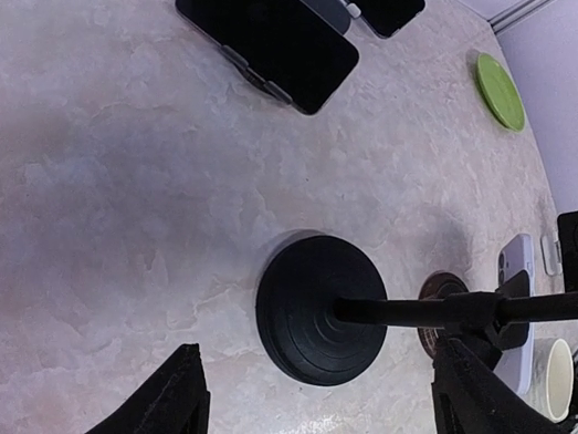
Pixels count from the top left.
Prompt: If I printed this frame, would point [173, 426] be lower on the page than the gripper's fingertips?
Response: Yes

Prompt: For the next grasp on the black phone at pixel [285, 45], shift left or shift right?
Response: Left

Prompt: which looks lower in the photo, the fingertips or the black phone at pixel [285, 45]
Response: The fingertips

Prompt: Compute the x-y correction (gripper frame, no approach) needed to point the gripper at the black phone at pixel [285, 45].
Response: Left by 23 mm, up by 44 mm

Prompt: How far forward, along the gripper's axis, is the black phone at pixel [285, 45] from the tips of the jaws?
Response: Roughly 242 mm

